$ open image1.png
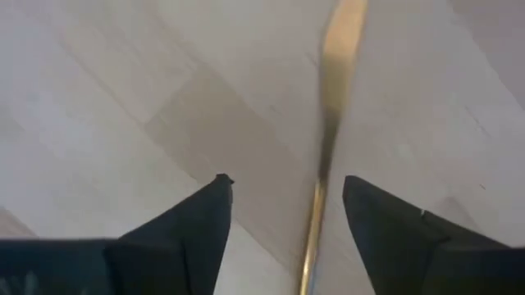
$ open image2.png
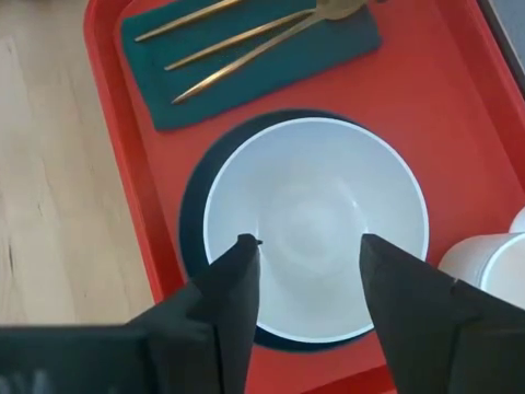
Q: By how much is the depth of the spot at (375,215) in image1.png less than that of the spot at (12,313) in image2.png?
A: 25.1cm
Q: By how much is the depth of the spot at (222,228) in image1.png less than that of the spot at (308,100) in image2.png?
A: 24.4cm
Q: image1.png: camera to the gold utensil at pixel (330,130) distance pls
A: 13.2cm
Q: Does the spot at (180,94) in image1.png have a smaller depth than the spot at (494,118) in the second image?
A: yes
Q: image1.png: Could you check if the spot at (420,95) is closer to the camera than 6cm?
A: no
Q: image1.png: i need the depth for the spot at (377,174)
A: 13.8cm
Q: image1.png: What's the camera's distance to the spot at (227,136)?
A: 13.4cm
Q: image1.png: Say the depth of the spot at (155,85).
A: 12.9cm
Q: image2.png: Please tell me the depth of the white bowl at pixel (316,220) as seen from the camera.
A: 29.5cm
